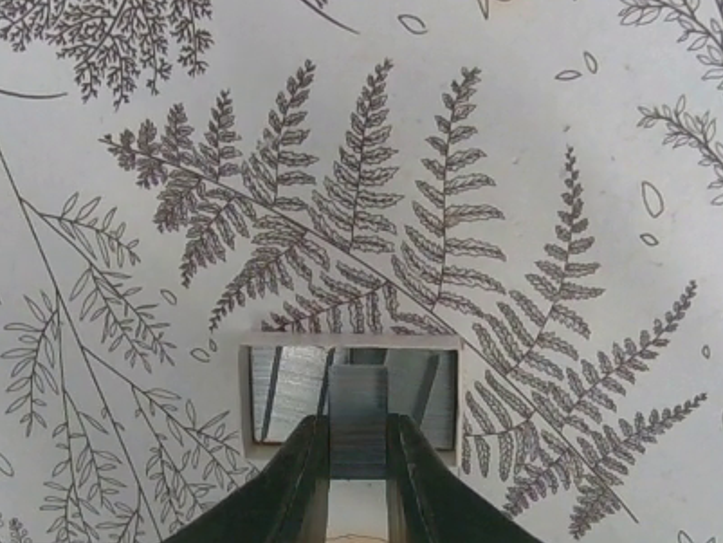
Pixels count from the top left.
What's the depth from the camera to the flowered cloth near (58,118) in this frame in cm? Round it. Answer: 18
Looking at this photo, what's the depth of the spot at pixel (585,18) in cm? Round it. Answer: 16
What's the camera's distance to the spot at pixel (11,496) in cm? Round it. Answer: 20
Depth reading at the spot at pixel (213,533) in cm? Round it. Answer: 8
